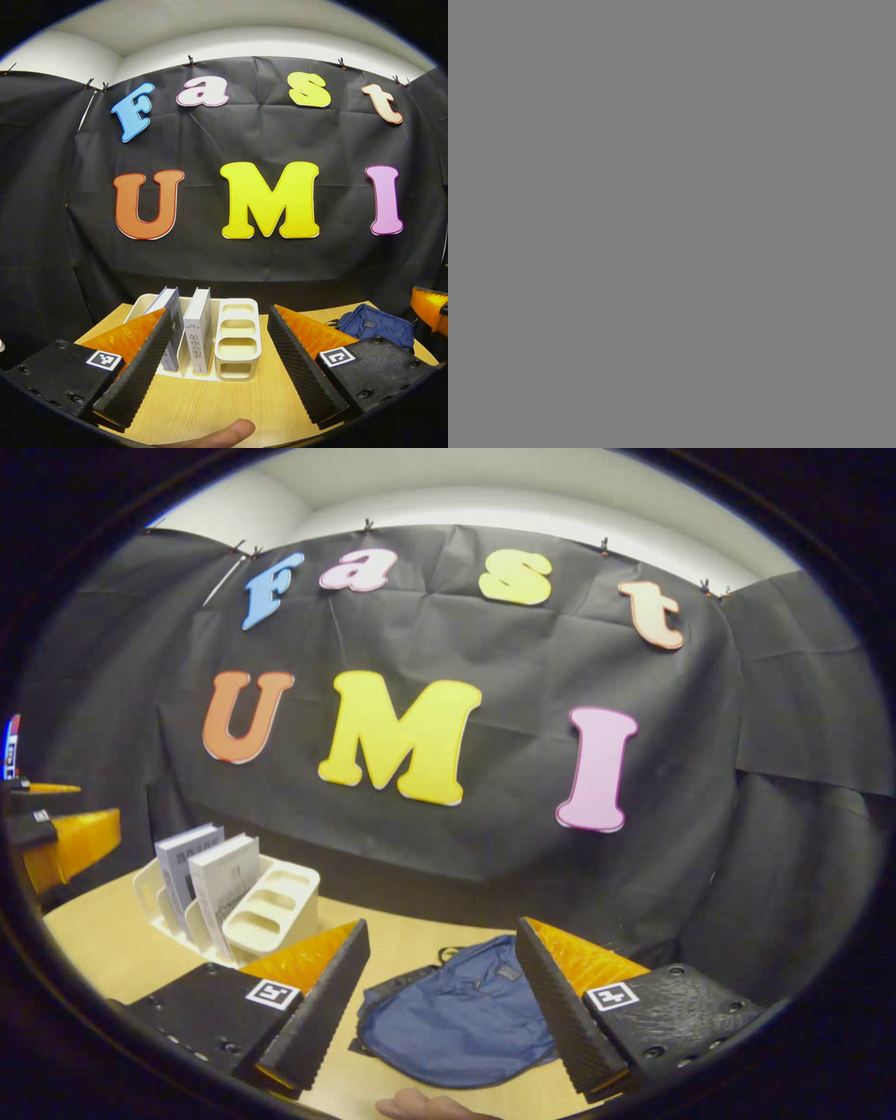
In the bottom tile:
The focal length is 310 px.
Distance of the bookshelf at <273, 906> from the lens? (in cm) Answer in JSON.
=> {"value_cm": 43.5}
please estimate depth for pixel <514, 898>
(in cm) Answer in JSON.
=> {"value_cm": 66.9}
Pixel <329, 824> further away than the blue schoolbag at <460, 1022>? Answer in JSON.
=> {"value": true}
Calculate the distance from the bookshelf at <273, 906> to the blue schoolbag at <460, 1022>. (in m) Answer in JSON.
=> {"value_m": 0.398}
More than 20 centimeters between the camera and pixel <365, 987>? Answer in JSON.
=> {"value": true}
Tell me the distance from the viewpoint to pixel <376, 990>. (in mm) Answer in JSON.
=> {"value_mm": 433}
